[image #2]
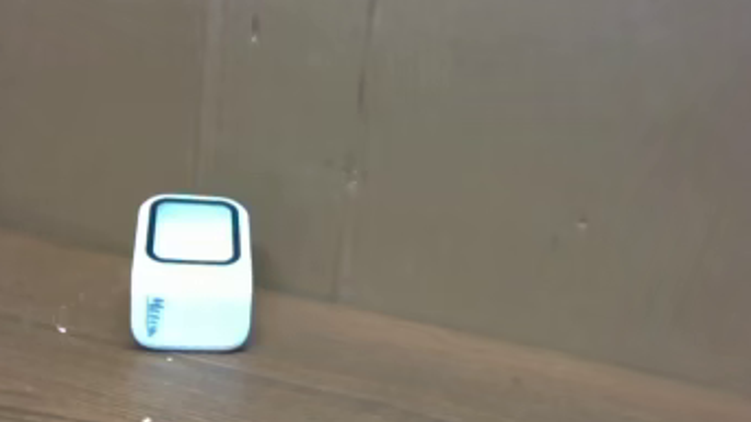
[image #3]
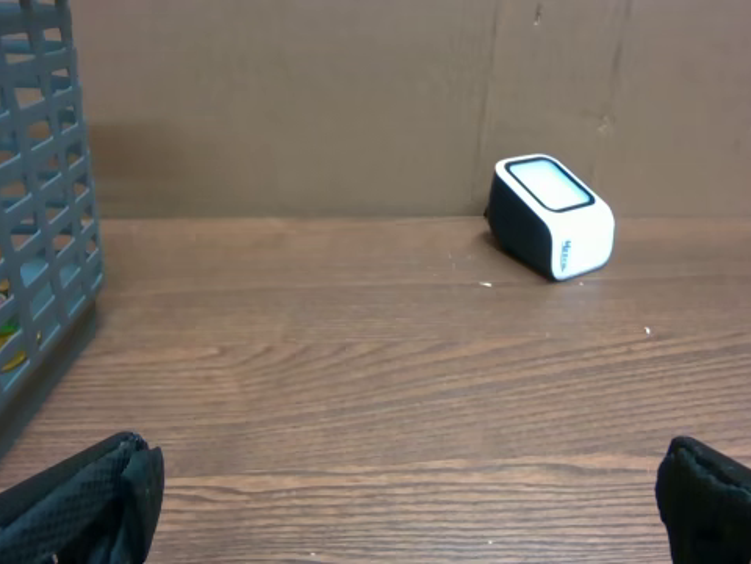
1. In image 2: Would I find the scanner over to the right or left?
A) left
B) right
A) left
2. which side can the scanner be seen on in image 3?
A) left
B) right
B) right
